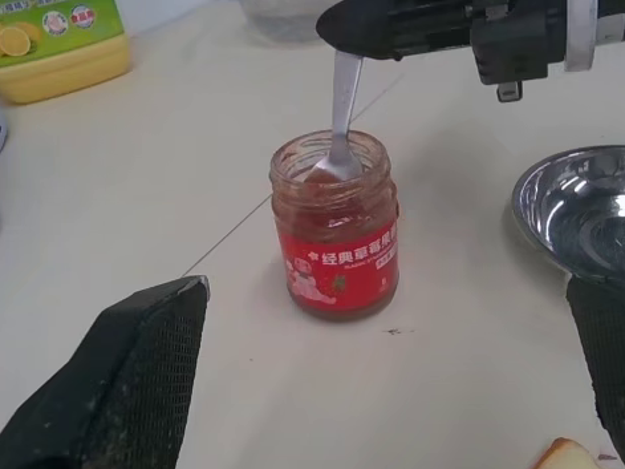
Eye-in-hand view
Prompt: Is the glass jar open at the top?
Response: Yes, it is open.

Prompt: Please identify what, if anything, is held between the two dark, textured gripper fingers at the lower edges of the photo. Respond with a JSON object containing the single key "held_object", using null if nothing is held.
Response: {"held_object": null}

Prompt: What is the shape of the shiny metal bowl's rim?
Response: Round.

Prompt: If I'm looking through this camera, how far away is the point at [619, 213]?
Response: ~11.4 inches

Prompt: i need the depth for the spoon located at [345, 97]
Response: ~9.2 inches

